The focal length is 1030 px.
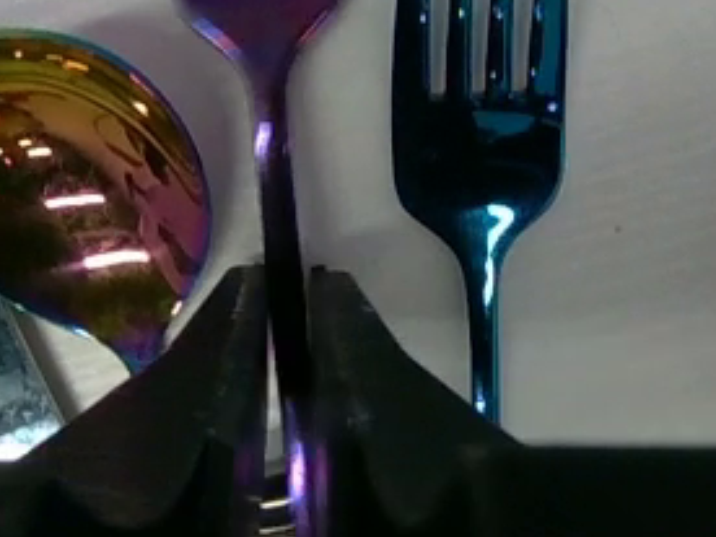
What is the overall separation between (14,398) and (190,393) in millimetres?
73

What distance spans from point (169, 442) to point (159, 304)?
5.3 cm

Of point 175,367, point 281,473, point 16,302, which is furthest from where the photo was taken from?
point 281,473

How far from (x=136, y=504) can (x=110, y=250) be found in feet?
0.214

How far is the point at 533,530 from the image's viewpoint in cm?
3.5

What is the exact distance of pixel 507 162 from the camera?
140mm

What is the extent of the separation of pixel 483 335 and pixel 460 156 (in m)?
0.027

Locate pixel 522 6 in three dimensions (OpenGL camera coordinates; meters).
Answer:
(0.022, 0.035, -0.135)

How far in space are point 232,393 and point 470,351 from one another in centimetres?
5.5

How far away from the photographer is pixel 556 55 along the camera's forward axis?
13.6 cm

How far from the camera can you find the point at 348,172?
0.478ft

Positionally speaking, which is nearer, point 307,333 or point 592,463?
point 592,463

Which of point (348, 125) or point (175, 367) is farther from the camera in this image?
point (348, 125)

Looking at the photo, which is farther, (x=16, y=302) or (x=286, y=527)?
(x=286, y=527)

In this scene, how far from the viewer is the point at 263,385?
5.34 inches

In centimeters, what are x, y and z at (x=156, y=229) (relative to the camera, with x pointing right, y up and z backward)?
(-2.6, 0.5, -12.9)

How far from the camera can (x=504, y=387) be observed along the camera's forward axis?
0.159 metres

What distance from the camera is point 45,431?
0.522 ft

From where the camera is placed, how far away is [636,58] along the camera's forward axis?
0.460 ft

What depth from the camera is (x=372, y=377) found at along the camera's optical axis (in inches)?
3.95

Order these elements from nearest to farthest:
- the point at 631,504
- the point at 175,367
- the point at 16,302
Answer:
the point at 631,504
the point at 175,367
the point at 16,302

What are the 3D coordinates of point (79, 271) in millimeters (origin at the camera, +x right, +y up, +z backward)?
(-35, 0, -127)
